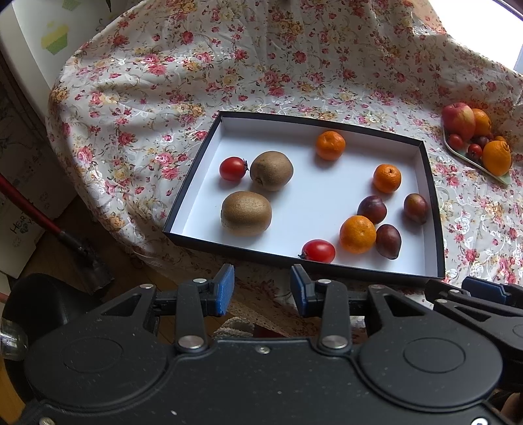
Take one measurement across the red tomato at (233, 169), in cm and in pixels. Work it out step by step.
Actual size ~ 3.2 cm
Edges: (233, 157), (233, 181)
Size in pixels = 181 - 157 = 24 px
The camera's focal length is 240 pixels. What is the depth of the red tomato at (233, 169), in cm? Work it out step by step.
Distance = focal length * actual size / size in pixels = 240 * 3.2 / 24 = 32.0 cm
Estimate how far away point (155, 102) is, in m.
0.345
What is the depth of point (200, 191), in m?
0.328
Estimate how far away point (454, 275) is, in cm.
23.8
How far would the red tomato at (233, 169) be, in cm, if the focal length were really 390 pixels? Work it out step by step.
Distance = focal length * actual size / size in pixels = 390 * 3.2 / 24 = 52.0 cm
